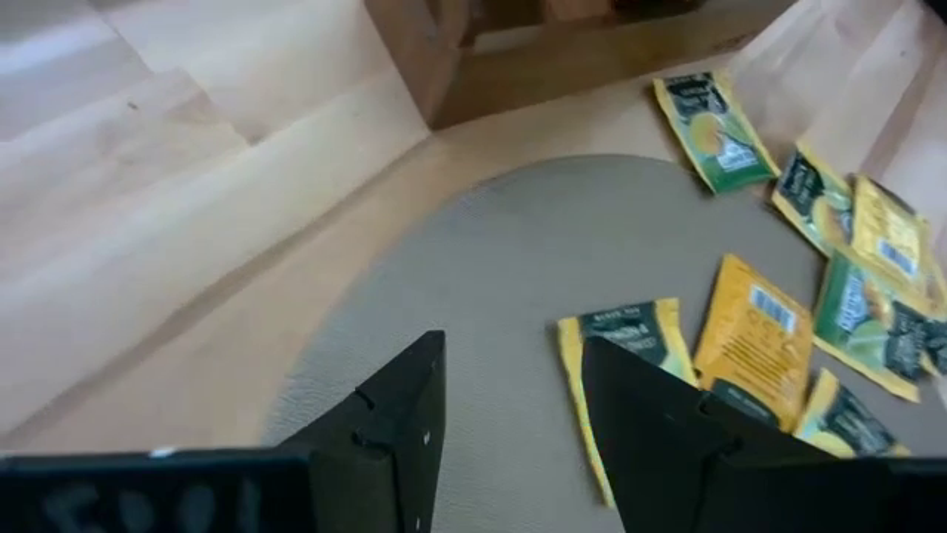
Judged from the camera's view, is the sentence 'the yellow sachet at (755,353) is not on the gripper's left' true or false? true
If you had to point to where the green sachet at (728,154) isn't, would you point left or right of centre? left
